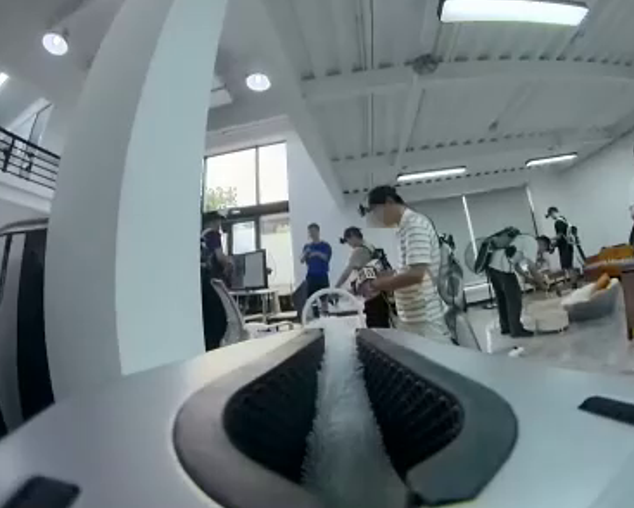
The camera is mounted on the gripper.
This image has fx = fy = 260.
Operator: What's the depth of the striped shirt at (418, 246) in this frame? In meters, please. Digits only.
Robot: 1.38
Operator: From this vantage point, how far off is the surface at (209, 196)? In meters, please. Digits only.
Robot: 6.47
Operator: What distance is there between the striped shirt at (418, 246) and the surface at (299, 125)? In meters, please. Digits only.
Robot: 1.82
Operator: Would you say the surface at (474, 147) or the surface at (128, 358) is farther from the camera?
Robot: surface at (474, 147)
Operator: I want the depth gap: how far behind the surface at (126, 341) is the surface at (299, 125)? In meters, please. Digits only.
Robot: 2.11
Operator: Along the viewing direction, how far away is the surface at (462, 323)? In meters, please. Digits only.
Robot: 1.46
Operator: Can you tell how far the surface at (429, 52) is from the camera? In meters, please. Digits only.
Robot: 1.71
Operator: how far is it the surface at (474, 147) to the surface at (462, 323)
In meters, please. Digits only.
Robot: 3.52
